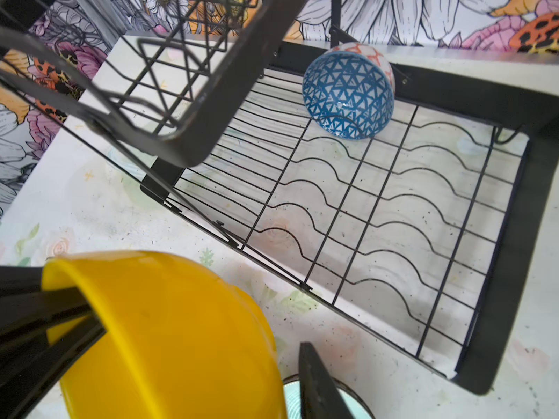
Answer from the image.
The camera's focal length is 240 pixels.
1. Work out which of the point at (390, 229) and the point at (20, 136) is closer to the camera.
Pretty sure it's the point at (390, 229).
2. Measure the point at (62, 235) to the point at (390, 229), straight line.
Close to 52.5 centimetres.
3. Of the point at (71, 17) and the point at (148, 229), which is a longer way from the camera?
The point at (71, 17) is the farther one.
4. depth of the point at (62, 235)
39.2 centimetres or so.
